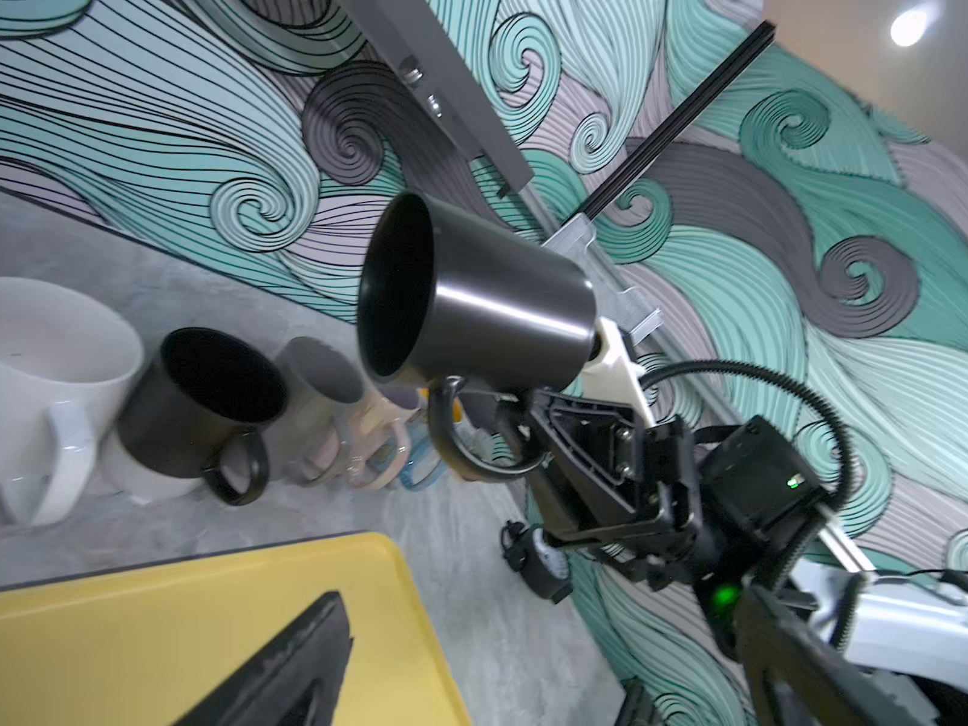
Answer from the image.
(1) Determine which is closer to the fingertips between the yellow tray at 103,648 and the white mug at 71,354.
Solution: the yellow tray
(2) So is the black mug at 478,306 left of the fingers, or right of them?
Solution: left
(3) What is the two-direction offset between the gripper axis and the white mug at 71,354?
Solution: left 316 mm and down 25 mm
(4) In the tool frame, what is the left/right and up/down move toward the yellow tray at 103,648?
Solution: left 254 mm and down 152 mm
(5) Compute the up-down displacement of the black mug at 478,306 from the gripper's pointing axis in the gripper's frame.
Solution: up 33 mm
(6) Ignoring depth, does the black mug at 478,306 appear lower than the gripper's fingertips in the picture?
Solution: no
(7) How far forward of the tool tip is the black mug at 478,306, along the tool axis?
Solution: 108 mm
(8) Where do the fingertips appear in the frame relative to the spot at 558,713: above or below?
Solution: above
